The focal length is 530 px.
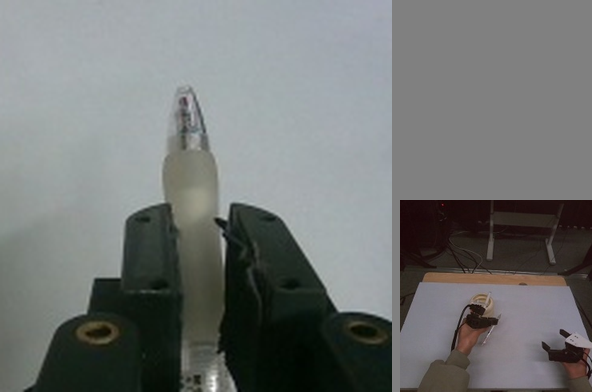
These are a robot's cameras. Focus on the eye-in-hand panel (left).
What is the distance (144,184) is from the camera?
199mm

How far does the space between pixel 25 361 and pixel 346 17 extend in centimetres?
29.0

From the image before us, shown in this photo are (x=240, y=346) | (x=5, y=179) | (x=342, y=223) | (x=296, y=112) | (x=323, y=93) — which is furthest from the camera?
(x=323, y=93)

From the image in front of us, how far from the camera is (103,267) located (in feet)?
0.566

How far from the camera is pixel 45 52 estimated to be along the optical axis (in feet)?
0.675

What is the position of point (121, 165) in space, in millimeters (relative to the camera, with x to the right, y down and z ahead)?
(-28, -11, 198)

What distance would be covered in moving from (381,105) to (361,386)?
0.277 metres

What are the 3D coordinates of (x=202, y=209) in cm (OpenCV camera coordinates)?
(0.1, 0.3, 10.0)

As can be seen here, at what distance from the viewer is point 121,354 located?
0.064m

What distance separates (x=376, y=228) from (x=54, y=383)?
8.78 inches

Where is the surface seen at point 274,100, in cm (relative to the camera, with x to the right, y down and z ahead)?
(3.8, -4.6, 26.5)

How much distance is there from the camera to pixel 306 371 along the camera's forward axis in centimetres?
7.5

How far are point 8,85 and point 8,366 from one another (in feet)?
0.332

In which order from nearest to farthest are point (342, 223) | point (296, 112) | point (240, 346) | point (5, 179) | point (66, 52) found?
point (240, 346)
point (5, 179)
point (66, 52)
point (342, 223)
point (296, 112)

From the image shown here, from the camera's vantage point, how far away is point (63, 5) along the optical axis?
0.224 m

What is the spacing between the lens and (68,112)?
0.197 m

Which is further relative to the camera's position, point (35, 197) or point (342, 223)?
point (342, 223)

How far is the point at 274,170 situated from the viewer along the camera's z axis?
240 millimetres

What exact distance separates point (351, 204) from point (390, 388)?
204 mm

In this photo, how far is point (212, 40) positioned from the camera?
264mm

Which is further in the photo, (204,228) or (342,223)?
(342,223)

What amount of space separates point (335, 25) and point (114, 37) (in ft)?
0.521

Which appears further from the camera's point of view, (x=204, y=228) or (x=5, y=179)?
(x=5, y=179)
